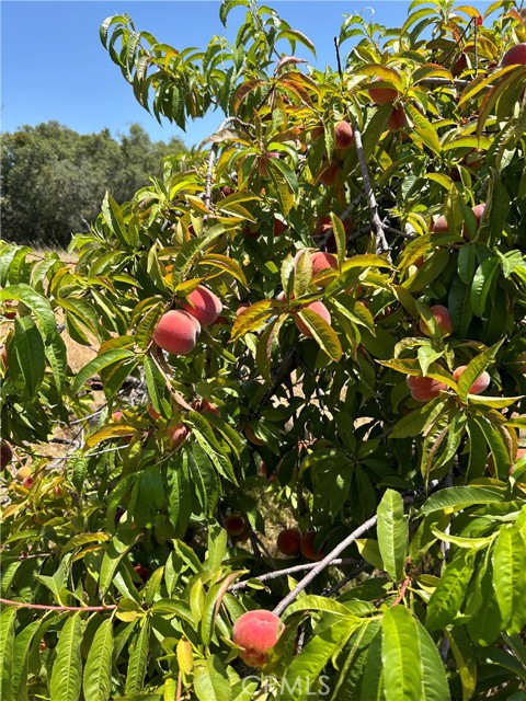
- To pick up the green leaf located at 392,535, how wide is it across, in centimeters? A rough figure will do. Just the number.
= 3
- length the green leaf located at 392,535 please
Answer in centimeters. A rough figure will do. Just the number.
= 10
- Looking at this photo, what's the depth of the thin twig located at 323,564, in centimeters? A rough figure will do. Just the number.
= 99
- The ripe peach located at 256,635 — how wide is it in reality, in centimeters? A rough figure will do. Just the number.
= 7
